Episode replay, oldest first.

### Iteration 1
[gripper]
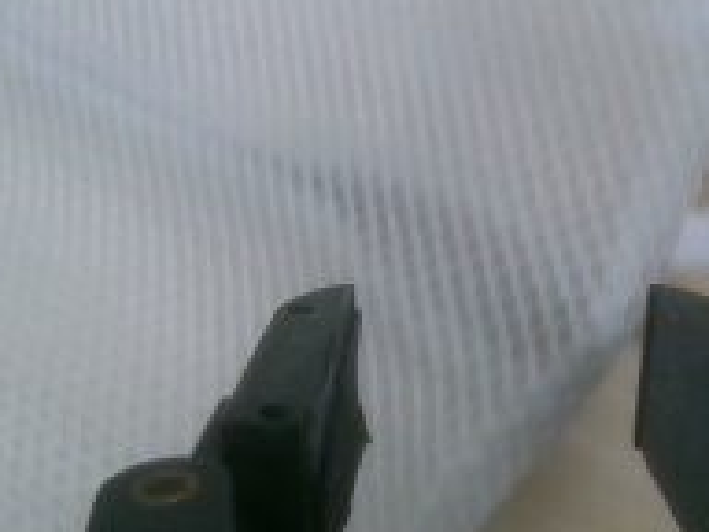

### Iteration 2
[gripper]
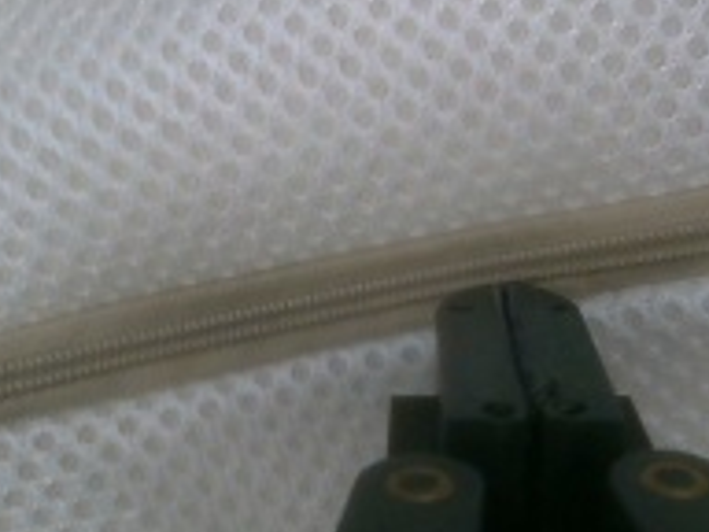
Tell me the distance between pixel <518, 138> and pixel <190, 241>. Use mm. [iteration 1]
69 mm
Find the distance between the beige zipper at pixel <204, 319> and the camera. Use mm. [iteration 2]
111 mm
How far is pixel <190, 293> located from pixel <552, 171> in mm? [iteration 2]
51 mm
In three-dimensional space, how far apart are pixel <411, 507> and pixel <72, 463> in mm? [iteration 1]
66 mm
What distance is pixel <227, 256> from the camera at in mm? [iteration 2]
110 mm
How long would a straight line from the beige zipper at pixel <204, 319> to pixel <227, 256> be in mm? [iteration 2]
9 mm
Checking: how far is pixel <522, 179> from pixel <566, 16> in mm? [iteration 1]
38 mm
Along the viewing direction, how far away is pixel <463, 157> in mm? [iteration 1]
160 mm
